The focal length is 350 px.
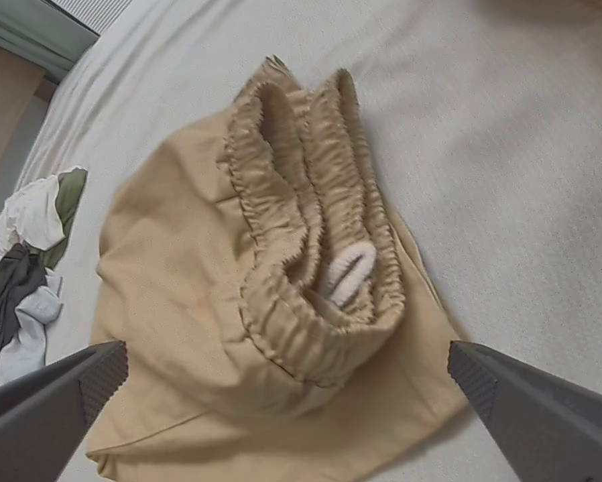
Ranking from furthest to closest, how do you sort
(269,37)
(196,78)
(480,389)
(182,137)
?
(196,78), (269,37), (182,137), (480,389)

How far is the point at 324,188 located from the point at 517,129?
0.09 meters

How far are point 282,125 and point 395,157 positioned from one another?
0.06m

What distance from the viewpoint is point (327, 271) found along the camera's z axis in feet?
0.46

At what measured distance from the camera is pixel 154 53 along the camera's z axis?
1.480ft

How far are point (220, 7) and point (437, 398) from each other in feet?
1.47

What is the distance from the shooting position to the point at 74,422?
0.222 feet

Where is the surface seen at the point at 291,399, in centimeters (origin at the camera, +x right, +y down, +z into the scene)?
(-0.3, 5.9, 12.6)

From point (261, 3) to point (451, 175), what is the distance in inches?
11.49

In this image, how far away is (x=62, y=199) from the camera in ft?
1.45

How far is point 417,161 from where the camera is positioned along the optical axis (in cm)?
15.9

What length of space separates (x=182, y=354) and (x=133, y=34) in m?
0.77

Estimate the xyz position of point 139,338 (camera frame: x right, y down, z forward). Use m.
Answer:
(-0.078, 0.050, 0.161)

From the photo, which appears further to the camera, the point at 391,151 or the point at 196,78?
the point at 196,78

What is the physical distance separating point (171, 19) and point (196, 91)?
27.4 cm

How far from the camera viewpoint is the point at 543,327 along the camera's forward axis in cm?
11.0

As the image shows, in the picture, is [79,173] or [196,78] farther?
[79,173]

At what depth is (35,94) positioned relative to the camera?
1.05 metres

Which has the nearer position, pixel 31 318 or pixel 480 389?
pixel 480 389

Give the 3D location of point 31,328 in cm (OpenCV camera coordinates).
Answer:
(-34.5, 12.8, 38.0)

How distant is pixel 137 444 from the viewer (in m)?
0.17

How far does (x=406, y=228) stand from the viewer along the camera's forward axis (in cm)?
14.7

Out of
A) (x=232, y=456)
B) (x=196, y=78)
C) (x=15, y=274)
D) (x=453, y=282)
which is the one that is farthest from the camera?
(x=15, y=274)
